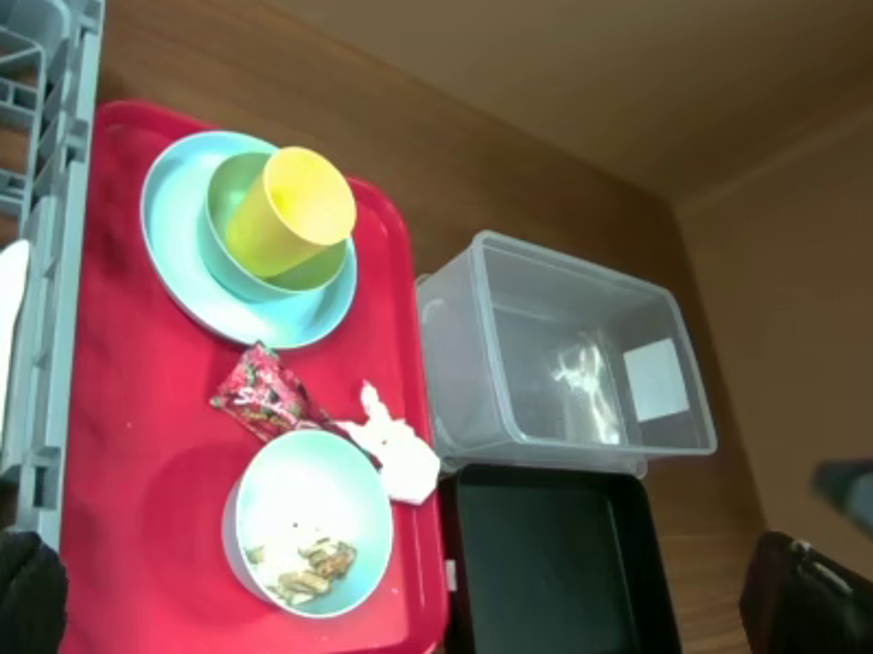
Which direction, right or left, would a robot push the bowl at (307, 488) to get it to the white plastic utensil at (5, 281)?
A: left
B: right
=> A
Should the gripper translate right or left in the image frame to decrease separation from the yellow cup at (294, 219)?
A: right
B: left
=> B
Determine whether the yellow cup at (294, 219) is down or up from the bowl at (307, 488) in the image.
A: up
B: down
=> A
